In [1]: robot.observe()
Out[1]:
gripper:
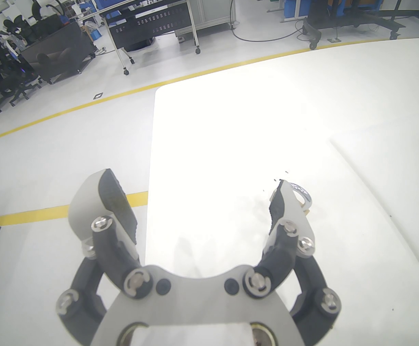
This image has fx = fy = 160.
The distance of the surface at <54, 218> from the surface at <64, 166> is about fifty-nine centimetres.
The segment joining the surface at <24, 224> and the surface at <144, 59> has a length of two hundred sixty-five centimetres.
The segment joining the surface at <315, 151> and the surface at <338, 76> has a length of twenty-eight centimetres.
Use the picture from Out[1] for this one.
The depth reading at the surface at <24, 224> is one hundred five centimetres.
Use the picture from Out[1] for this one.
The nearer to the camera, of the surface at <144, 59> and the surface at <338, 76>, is the surface at <338, 76>.
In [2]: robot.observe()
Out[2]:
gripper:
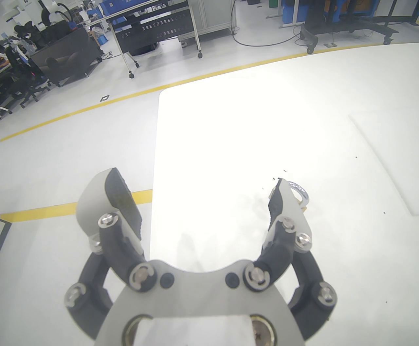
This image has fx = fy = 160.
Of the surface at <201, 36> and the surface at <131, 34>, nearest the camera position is the surface at <131, 34>.
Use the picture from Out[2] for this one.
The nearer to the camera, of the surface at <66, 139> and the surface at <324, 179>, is the surface at <324, 179>.
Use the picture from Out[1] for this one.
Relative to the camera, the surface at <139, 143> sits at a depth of one hundred thirty-nine centimetres.
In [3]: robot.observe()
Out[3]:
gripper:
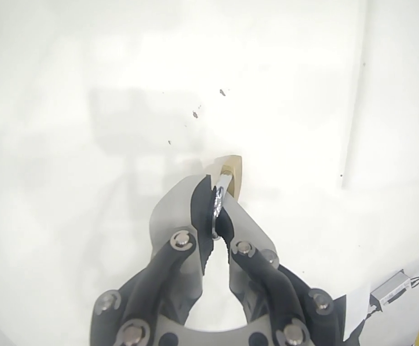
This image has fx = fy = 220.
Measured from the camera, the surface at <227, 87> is fifteen centimetres away.
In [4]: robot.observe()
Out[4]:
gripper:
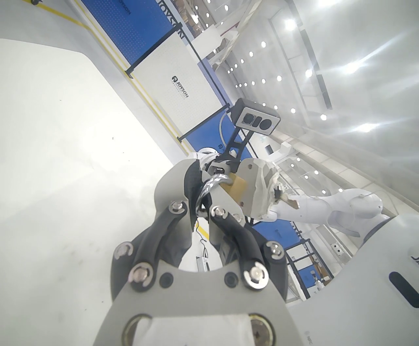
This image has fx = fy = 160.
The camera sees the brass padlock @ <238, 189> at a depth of eighteen centimetres.
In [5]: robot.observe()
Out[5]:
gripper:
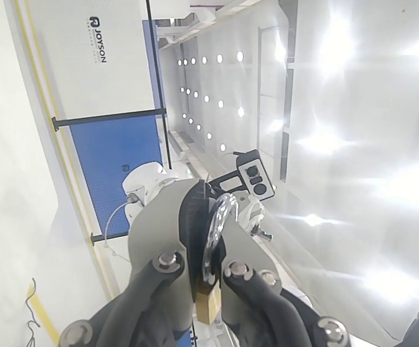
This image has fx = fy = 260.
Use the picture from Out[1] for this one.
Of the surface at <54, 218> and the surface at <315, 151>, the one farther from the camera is the surface at <54, 218>.
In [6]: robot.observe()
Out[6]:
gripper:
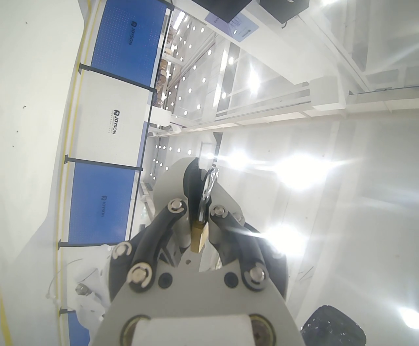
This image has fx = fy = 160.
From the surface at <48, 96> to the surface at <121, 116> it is two hundred sixty centimetres.
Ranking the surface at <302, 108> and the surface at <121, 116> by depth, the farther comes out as the surface at <302, 108>.
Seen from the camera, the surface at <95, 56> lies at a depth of two hundred twenty-seven centimetres.
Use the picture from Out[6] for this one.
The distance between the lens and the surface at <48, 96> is thirty-three centimetres.
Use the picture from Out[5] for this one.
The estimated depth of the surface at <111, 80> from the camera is two hundred eighty-three centimetres.
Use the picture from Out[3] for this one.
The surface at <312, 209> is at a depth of nineteen centimetres.
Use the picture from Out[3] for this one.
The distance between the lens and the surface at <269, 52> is fifteen centimetres.
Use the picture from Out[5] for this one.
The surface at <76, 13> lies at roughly two hundred fifty-five centimetres from the camera.
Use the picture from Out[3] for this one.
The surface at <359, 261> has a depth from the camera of twenty-two centimetres.
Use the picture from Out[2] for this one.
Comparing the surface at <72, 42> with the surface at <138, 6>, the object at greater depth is the surface at <72, 42>.
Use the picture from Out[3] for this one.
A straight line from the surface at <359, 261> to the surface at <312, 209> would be eleven centimetres long.
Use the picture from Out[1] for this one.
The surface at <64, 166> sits one hundred forty-two centimetres from the camera.
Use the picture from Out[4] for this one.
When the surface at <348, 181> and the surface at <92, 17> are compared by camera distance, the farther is the surface at <348, 181>.
